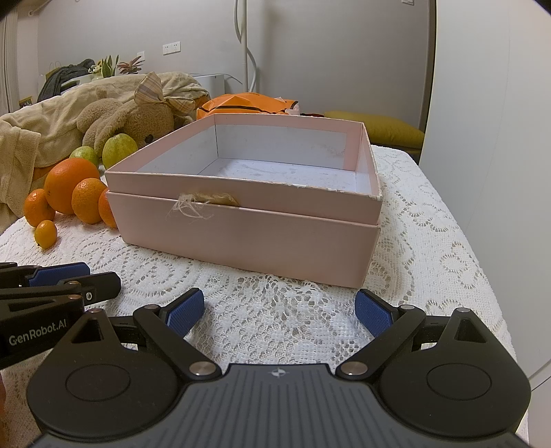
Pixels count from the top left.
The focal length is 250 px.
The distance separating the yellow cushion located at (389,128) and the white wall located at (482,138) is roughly 36.7 in.
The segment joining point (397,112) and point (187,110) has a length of 66.5 in.
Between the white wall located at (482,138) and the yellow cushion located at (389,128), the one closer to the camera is the white wall.
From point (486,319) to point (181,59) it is 85.6 in.
